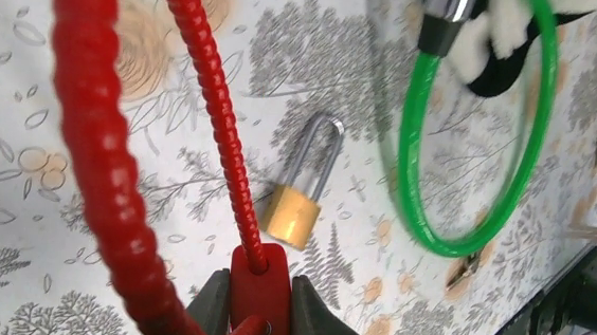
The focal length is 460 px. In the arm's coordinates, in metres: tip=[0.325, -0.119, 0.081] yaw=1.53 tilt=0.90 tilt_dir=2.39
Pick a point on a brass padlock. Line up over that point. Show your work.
Brass padlock: pixel (293, 211)
Where the gripper would land: (165, 236)
Gap right in the image ~ 0.064 m
Gap up in the image ~ 0.005 m
Image right, in the arm's axes = (cos(yaw), sin(yaw)) = (cos(1.53), sin(1.53)) = (0.041, 0.999)
Image up, in the arm's axes = (-sin(yaw), cos(yaw)) = (-0.999, 0.041)
Move = gap right * image right + gap up * image up = 0.064 * (0.041, 0.999) + 0.005 * (-0.999, 0.041) = (-0.002, 0.064) m
Goal = tip + move = (0.325, -0.119) + (-0.002, 0.064) = (0.323, -0.055) m
Distance to move = sqrt((-0.002)**2 + 0.064**2) = 0.064 m
Lined up already (within 0.02 m)? 0.064 >= 0.02, so no
